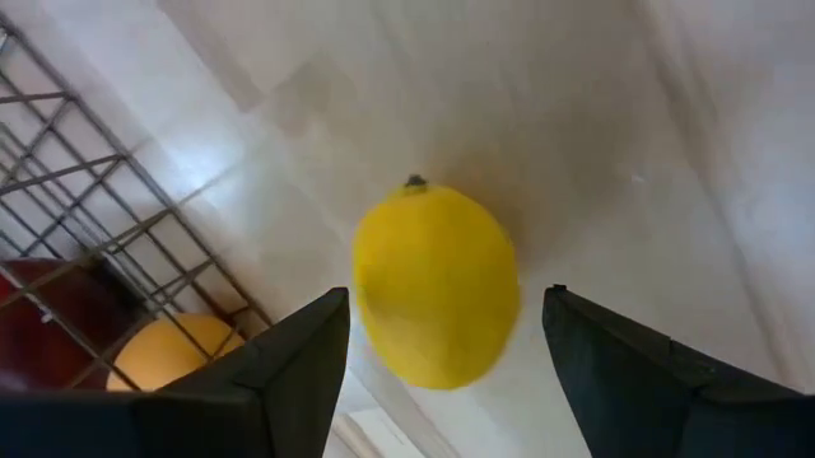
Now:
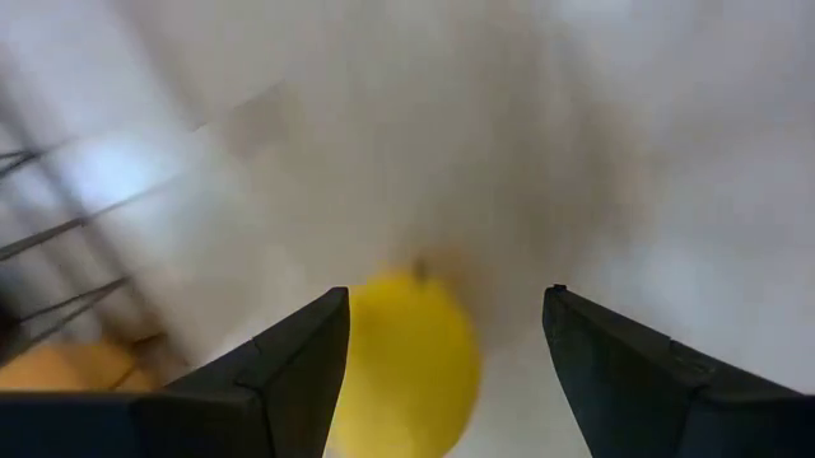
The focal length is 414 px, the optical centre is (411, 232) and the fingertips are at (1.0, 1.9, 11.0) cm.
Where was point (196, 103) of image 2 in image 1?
[245, 86]
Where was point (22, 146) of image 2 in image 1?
[113, 150]
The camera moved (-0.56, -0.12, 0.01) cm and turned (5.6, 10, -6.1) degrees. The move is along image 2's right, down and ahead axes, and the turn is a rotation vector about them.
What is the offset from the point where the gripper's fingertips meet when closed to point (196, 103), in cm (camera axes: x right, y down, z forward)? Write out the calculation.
In image 1: (245, 86)
Lens distortion: small, but there's too little parallax to triangulate reliably
Depth by eye ≈ 13.4 cm
Right of the camera = (x − centre x) × depth ÷ focal length = (196 − 411) × 13.4 ÷ 414 = -7.0 cm
Down from the camera = (y − centre y) × depth ÷ focal length = (103 − 232) × 13.4 ÷ 414 = -4.2 cm
From the fingertips = (right, down, depth) − fingertips = (-7.0, -4.2, 13.4) − (1.0, 1.9, 11.0) = (-8.0, -6.1, 2.4) cm
Would the fingertips close on that exact spot? no
